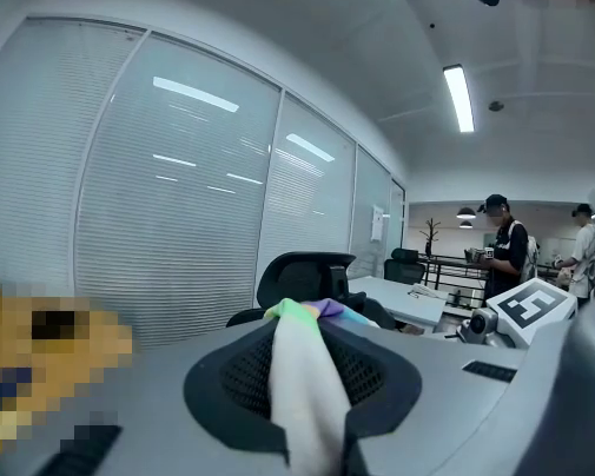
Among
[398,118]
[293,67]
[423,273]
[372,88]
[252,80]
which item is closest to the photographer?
[252,80]

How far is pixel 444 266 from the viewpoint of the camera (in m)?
2.98

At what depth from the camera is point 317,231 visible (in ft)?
5.06

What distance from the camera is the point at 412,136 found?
116.24 inches

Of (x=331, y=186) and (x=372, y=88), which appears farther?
(x=372, y=88)

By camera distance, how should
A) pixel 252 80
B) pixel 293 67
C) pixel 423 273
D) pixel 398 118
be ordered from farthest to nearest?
pixel 398 118, pixel 423 273, pixel 293 67, pixel 252 80

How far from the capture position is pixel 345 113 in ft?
5.69

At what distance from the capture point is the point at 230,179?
999 mm

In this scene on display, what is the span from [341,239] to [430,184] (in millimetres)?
2784

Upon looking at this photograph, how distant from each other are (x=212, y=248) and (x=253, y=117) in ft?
2.97

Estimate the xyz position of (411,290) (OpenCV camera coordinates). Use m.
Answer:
(1.145, 0.534, 1.588)

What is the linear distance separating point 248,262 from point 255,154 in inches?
28.03

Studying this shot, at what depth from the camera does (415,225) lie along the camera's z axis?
3.52 meters

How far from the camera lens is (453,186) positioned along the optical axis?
2715mm

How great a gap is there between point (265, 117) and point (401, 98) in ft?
8.47

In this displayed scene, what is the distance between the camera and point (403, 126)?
107.07 inches

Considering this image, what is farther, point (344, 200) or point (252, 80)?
point (344, 200)

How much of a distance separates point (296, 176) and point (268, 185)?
280 millimetres

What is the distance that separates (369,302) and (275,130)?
1.38 meters

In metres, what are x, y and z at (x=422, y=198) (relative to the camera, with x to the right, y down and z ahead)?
(2.544, -0.783, 3.153)

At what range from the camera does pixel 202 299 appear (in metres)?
0.94

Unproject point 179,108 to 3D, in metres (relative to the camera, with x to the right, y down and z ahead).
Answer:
(-0.650, -0.710, 0.732)

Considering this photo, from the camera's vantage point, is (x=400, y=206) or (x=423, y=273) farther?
(x=400, y=206)
